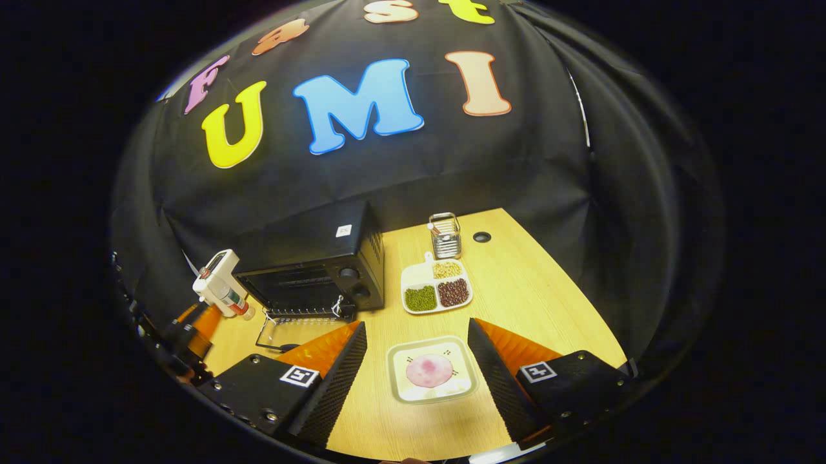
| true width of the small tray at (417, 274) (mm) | 164 |
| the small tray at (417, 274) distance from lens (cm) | 51.2 |
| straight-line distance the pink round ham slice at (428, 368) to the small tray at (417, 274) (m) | 0.267 |
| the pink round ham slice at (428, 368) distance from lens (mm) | 296 |
